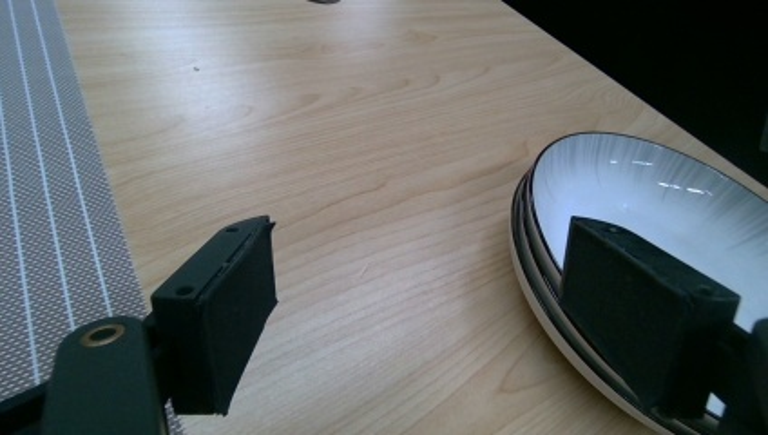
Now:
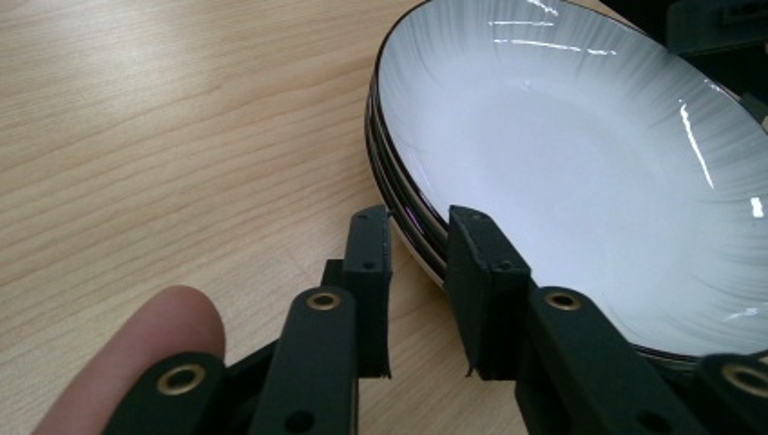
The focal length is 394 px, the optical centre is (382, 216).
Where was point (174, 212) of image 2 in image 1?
[365, 284]
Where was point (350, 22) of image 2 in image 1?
[471, 135]
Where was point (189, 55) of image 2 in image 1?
[360, 157]
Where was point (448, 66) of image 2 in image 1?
[563, 185]
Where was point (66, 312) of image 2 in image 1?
[304, 352]
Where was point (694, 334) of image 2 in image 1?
out of view
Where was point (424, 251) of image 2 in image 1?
[567, 337]
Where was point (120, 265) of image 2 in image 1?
[334, 321]
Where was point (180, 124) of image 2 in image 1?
[360, 213]
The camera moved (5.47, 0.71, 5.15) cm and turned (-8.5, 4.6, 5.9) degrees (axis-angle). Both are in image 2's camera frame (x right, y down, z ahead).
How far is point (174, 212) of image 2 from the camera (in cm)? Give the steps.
Match in image 1: (365, 284)
Lens distortion: small
With the camera's turn undone = (365, 284) rotated by (8.5, -4.6, -5.9) degrees = (338, 228)
Disparity in x = 338 - 174 = 164 px
Pixels from centre = 338 - 382 = -44 px
Depth = (focal length * move right - pixels from centre * move ahead) / disparity = (394 * 5.47 - (-44) * 5.15) / 164 = (2155.18 - (-226.6)) / 164 = 2381.78 / 164 = 14.5 cm
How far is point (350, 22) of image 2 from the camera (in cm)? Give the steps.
Match in image 1: (471, 135)
Lens distortion: small
With the camera's turn undone = (471, 135) rotated by (8.5, -4.6, -5.9) degrees = (429, 66)
Disparity in x = 429 - 350 = 79 px
Pixels from centre = 429 - 382 = 47 px
Depth = (focal length * move right - pixels from centre * move ahead) / disparity = (394 * 5.47 - 47 * 5.15) / 79 = (2155.18 - 242.05) / 79 = 1913.13 / 79 = 24.2 cm
